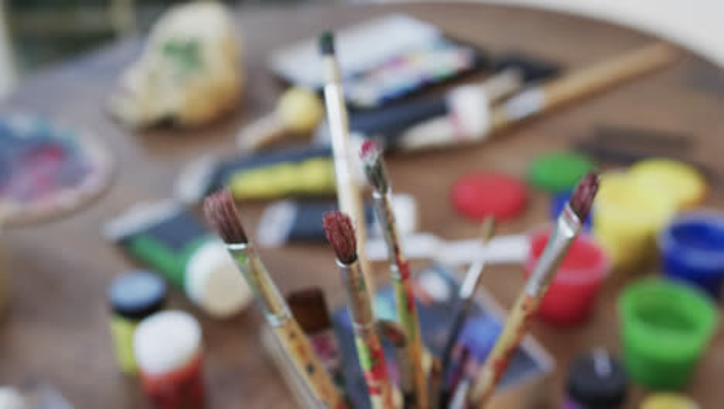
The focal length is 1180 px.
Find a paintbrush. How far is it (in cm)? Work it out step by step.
Location: (536, 99)
Opposite edges: (396, 146), (675, 50)
Size in pixels = √((675 - 396)² + (146 - 50)²) = 295 px
Physical size ≈ 21.8 cm
Distance = focal length · physical size / size in pixels = 1180 · 21.8 / 295 = 87.2 cm
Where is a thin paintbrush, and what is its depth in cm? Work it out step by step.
Location: (344, 149)
Opposite edges: (322, 34), (368, 295)
Size in pixels = √((368 - 322)² + (295 - 34)²) = 265 px
Physical size ≈ 11.3 cm
Distance = focal length · physical size / size in pixels = 1180 · 11.3 / 265 = 50.3 cm
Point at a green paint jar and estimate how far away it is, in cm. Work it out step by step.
Location: (132, 312)
Opposite edges: (121, 369), (143, 271)
Size in pixels = √((143 - 121)² + (369 - 271)²) = 100 px
Physical size ≈ 5.3 cm
Distance = focal length · physical size / size in pixels = 1180 · 5.3 / 100 = 62.5 cm
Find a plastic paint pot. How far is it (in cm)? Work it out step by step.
Location: (664, 332)
Opposite edges: (658, 389), (669, 281)
Size in pixels = √((669 - 658)² + (389 - 281)²) = 109 px
Physical size ≈ 5.8 cm
Distance = focal length · physical size / size in pixels = 1180 · 5.8 / 109 = 62.8 cm
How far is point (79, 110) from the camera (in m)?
0.889
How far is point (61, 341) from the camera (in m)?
0.660
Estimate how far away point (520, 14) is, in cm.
104.8
